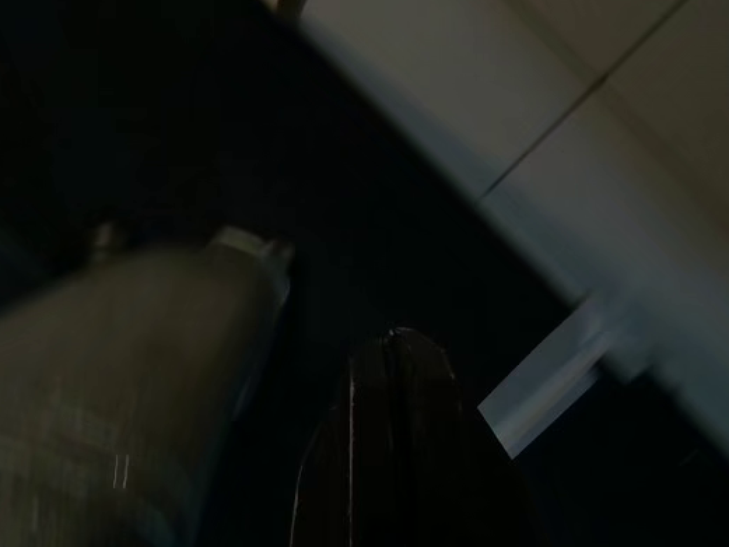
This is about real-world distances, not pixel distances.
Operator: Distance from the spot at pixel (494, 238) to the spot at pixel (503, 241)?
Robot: 0.4 inches
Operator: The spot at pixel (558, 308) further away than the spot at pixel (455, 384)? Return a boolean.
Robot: true
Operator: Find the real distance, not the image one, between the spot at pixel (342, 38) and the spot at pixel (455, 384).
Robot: 25.1 inches
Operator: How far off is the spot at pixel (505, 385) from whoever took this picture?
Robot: 25.4 inches
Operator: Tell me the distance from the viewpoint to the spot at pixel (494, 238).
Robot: 25.6 inches
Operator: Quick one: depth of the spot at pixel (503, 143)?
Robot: 25.7 inches
